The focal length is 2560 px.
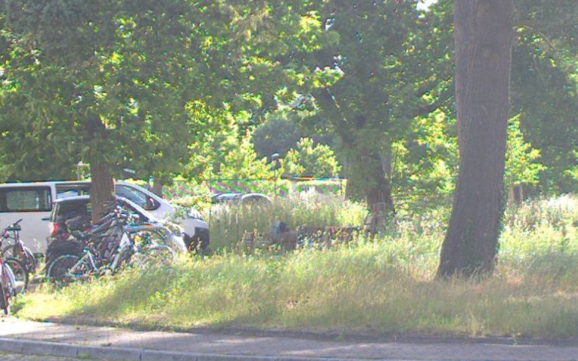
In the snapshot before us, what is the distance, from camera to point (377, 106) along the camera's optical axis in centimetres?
6480

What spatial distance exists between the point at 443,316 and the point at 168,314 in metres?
3.62

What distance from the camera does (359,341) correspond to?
24.5 metres

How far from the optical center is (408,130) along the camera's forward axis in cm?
6630

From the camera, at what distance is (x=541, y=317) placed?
24624mm

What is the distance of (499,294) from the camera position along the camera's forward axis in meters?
29.0

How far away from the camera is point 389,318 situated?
2532 cm

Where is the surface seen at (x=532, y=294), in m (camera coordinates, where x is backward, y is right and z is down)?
(-29.59, 2.82, 1.32)

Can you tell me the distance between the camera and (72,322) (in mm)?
28989

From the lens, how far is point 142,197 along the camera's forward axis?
44768 millimetres

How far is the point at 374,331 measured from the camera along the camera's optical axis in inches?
978

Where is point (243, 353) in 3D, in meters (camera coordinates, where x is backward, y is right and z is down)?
(-23.75, -0.43, 1.61)

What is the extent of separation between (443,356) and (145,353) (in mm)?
3266

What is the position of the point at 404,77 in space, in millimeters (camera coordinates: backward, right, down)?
(-69027, 3101, -2779)
